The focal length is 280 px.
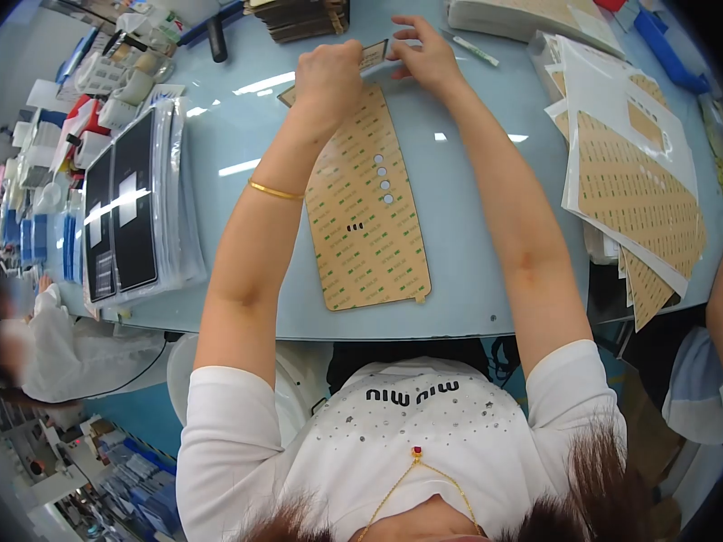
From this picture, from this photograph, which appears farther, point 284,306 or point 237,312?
point 284,306

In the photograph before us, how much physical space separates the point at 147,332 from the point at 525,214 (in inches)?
43.68

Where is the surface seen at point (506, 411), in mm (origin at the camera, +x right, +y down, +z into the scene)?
(135, 126, 205)

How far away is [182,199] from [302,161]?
23.6 cm

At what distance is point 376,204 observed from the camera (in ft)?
1.064

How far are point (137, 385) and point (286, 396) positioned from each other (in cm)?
71.4

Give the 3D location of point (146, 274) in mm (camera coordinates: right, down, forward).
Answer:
(-298, 1, 303)

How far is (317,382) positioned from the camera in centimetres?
77.8

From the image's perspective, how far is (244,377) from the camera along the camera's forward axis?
0.642 feet

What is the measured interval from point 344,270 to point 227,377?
18.9 cm

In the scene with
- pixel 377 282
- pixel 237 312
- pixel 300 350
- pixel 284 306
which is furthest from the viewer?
pixel 300 350

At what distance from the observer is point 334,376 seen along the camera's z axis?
0.572 metres

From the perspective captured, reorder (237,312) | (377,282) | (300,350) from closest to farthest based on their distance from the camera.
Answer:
(237,312)
(377,282)
(300,350)

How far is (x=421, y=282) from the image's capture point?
0.321 metres

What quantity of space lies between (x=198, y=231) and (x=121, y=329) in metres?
0.680

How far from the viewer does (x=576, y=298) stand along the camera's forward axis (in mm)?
207

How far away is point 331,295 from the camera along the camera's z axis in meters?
0.339

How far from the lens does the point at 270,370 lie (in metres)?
0.247

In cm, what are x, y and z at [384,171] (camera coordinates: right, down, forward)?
(2.8, -12.0, 32.1)

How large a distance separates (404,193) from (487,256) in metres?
0.126

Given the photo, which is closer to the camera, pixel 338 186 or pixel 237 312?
pixel 237 312

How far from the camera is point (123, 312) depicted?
0.423 meters

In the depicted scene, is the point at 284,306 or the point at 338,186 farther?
the point at 284,306
